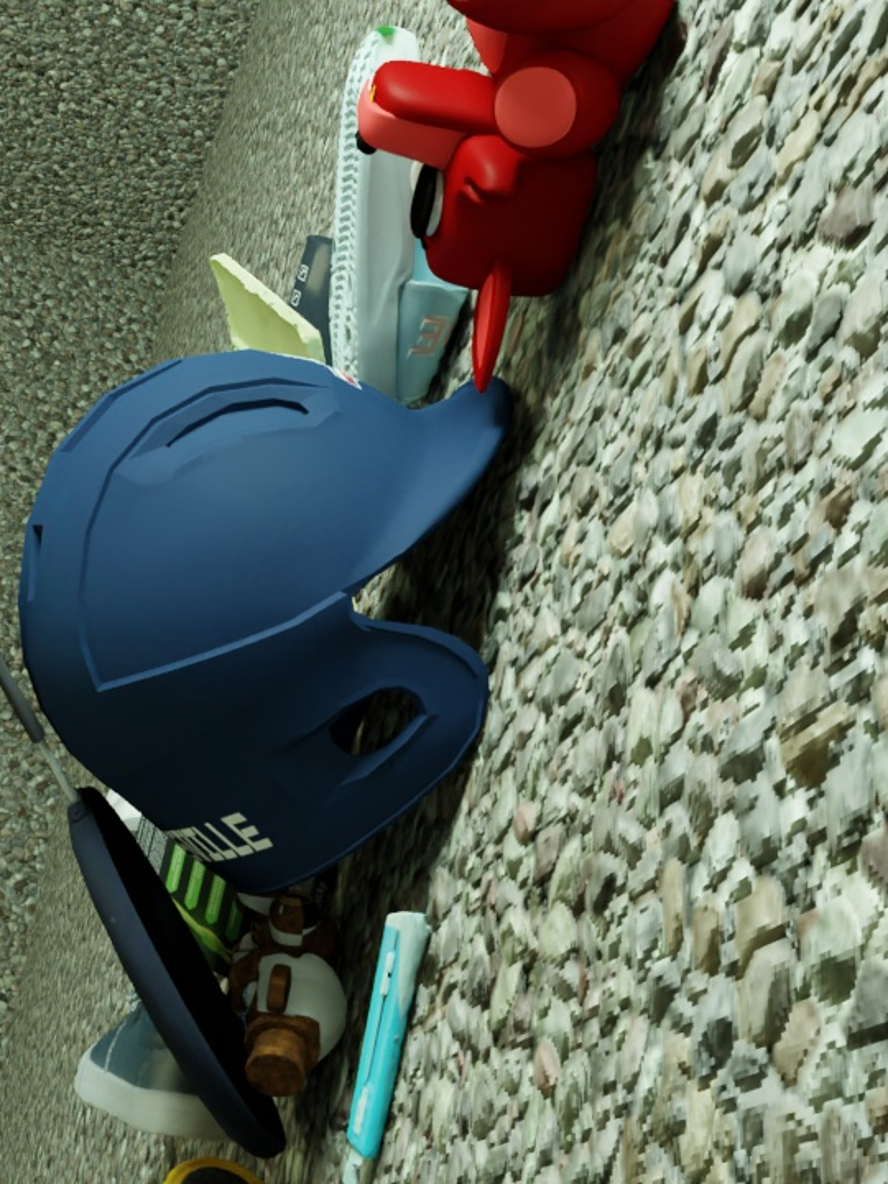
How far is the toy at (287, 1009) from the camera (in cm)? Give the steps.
Edges: (271, 898), (306, 1083)
Physical size across the view ≈ 9.2 cm
Apparent size = √((306 − 271)² + (1083 − 898)²) = 188 px
Focal length ≈ 1510 px
Depth = focal length × physical size ÷ apparent size = 1510 × 9.2 ÷ 188 = 73.9 cm
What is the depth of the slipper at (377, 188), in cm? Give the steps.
Edges: (412, 33), (393, 398)
Physical size across the view ≈ 20.3 cm
Apparent size = √((412 − 393)² + (398 − 33)²) = 365 px
Depth = focal length × physical size ÷ apparent size = 1510 × 20.3 ÷ 365 = 84.0 cm
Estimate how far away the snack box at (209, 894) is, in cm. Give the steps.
Edges: (132, 822), (270, 910)
Physical size across the view ≈ 9.4 cm
Apparent size = √((270 − 132)² + (910 − 822)²) = 164 px
Depth = focal length × physical size ÷ apparent size = 1510 × 9.4 ÷ 164 = 86.5 cm
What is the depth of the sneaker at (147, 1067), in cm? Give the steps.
Edges: (135, 1002), (224, 1139)
Physical size across the view ≈ 10.1 cm
Apparent size = √((224 − 135)² + (1139 − 1002)²) = 163 px
Depth = focal length × physical size ÷ apparent size = 1510 × 10.1 ÷ 163 = 93.6 cm
